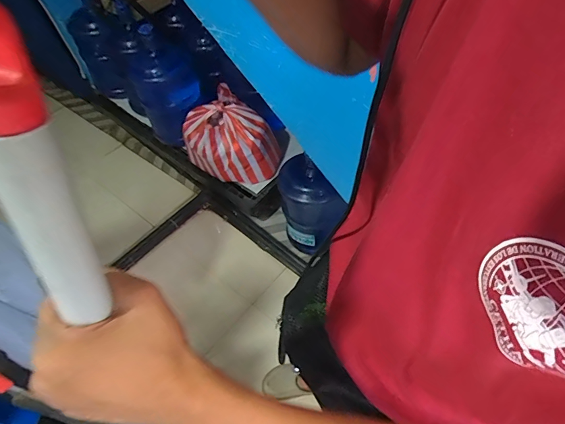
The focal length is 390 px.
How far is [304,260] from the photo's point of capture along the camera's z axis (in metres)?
1.520

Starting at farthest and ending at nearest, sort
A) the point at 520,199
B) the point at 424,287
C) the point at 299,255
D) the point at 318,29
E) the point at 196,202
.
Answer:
the point at 196,202, the point at 299,255, the point at 318,29, the point at 424,287, the point at 520,199

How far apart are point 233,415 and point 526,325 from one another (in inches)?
6.90

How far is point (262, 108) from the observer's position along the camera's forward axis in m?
1.613

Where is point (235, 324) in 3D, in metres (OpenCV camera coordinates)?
(-0.162, 0.395, 1.373)

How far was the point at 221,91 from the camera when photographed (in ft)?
4.943

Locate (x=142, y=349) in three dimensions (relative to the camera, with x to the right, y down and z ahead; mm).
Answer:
(-83, 82, 237)

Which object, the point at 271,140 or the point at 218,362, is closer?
the point at 218,362

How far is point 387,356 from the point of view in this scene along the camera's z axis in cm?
34.9

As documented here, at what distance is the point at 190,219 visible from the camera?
1.713 m

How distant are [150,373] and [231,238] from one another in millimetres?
1375

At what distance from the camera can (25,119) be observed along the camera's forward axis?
15.6 cm

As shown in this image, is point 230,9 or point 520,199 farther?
point 230,9

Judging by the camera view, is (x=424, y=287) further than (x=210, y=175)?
No

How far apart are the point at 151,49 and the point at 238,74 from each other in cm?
34.3

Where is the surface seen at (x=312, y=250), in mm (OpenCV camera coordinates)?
(115, 149, 1478)

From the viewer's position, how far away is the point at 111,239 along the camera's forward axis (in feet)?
5.275

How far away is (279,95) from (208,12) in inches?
9.81

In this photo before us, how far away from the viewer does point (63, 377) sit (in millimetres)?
223

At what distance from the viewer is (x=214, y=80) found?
1.791 metres

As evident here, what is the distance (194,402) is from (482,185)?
0.209 meters

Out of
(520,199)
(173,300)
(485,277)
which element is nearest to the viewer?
(520,199)

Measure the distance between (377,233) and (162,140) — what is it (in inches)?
64.87
